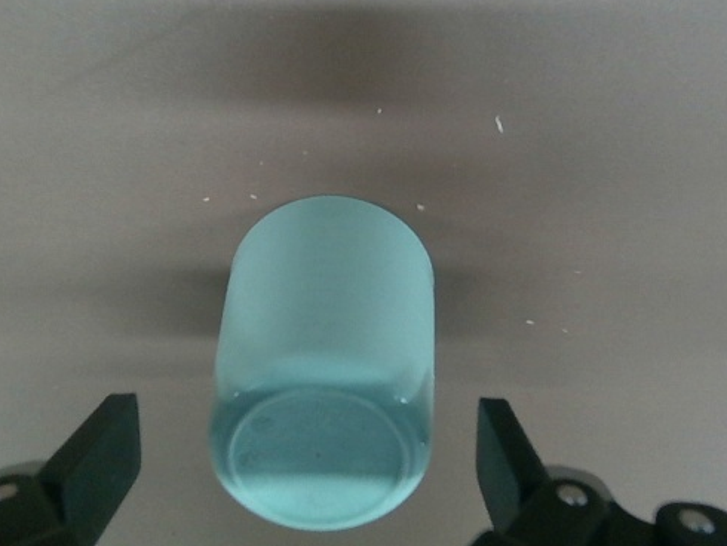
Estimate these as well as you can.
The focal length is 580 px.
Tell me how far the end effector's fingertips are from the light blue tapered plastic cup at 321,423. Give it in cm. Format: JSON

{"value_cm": 2.9}

